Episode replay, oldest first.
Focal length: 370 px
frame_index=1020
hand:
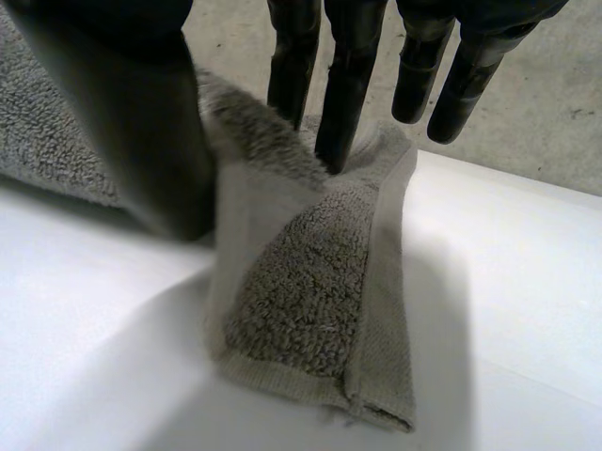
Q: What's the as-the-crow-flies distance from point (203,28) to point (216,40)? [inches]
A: 1.5 inches
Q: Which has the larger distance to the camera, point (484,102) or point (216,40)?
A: point (216,40)
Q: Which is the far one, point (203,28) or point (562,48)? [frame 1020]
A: point (203,28)
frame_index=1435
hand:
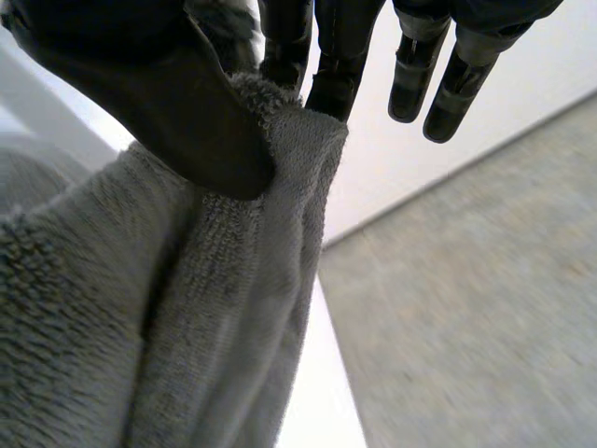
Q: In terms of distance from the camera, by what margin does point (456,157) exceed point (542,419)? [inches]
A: 12.2 inches
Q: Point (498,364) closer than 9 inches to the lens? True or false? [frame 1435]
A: false
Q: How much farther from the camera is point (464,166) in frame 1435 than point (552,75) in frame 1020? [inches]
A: 10.8 inches
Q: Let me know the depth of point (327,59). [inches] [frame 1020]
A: 25.6 inches
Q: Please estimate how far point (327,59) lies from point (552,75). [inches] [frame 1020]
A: 13.6 inches
